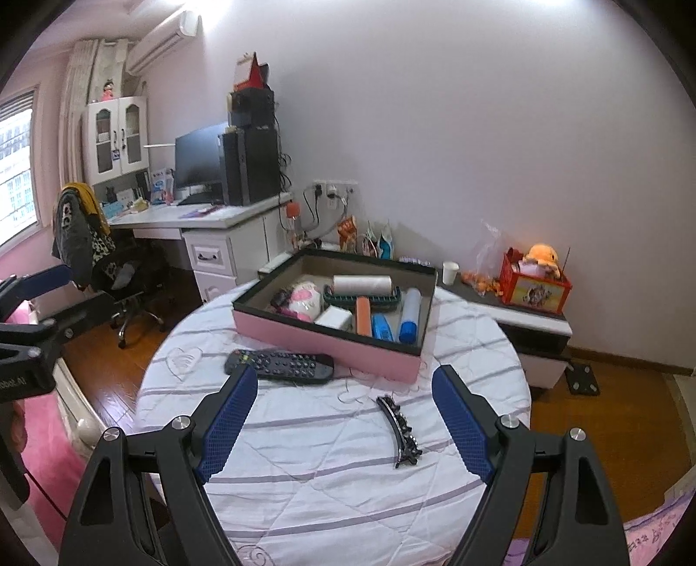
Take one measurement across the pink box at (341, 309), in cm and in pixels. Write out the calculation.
True size: about 29.0 cm
Endpoints: (247, 291), (426, 326)
Size in the image = sqrt((426 - 247)^2 + (326 - 291)^2) = 182 px
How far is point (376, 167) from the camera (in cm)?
115.0
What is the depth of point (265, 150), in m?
1.099
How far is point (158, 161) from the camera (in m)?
1.583
